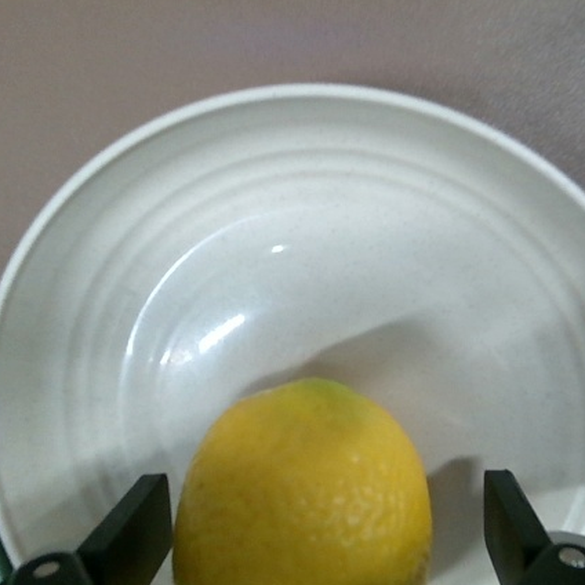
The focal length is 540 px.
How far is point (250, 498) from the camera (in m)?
0.115
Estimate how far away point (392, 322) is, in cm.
14.6
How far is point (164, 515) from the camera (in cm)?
14.5
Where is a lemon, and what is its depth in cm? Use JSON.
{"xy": [302, 513], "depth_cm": 11.3}
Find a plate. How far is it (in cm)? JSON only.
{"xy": [364, 238], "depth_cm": 14.3}
